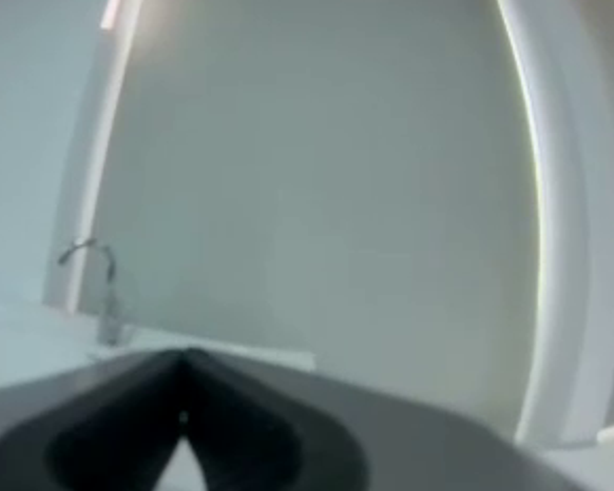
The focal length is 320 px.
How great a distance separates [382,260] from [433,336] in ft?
0.889

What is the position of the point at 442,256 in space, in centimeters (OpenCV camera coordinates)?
(39.8, 3.5, 98.8)

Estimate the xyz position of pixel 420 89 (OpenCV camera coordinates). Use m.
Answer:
(0.397, -0.485, 1.010)

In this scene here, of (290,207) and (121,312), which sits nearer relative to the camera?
(121,312)

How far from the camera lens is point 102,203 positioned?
88.4cm

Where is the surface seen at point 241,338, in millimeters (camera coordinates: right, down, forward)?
(-178, 273, 917)

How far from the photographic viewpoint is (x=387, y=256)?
97.0cm

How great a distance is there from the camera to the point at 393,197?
3.214 feet

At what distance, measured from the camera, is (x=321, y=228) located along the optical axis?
3.131 feet

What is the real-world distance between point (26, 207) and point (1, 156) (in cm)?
24.2

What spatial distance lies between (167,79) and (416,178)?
2.874 feet

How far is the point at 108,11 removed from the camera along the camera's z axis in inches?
30.24

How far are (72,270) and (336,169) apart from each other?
89.1 centimetres

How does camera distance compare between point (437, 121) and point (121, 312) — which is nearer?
point (121, 312)

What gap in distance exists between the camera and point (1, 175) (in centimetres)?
68.5

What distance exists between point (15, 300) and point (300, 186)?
92.8cm

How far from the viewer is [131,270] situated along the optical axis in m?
0.886

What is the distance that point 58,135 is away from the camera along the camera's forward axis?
0.719 meters

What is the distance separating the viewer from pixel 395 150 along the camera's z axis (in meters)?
0.988

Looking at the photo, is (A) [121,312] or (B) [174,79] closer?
(A) [121,312]

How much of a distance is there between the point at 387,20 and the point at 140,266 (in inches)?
47.23
